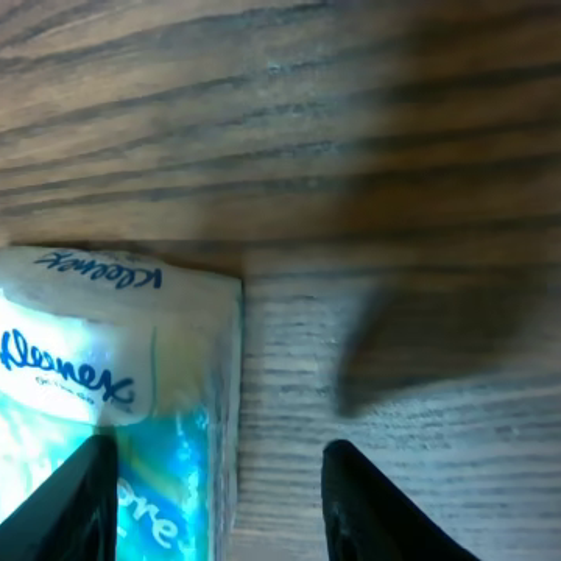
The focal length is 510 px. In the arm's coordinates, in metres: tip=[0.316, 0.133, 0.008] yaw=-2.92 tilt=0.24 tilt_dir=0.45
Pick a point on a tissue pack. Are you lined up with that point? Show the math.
Tissue pack: pixel (75, 359)
Spot straight below the gripper: (232, 463)
Gap right in the picture ≈ -0.025 m
Gap up in the picture ≈ 0.024 m
Picture right, in the arm's axes = (cos(yaw), sin(yaw)) = (cos(-2.92), sin(-2.92)) = (-0.976, -0.220)
Picture up, in the arm's axes = (-sin(yaw), cos(yaw)) = (0.220, -0.976)
Move = gap right × picture right + gap up × picture up = -0.025 × (-0.976, -0.220) + 0.024 × (0.220, -0.976) = (0.030, -0.018) m
Target = tip + move = (0.316, 0.133) + (0.030, -0.018) = (0.346, 0.115) m
Length of the move = √(0.030² + (-0.018)²) = 0.035 m
Lined up (within 0.02 m)? 0.035 ≥ 0.02, so no
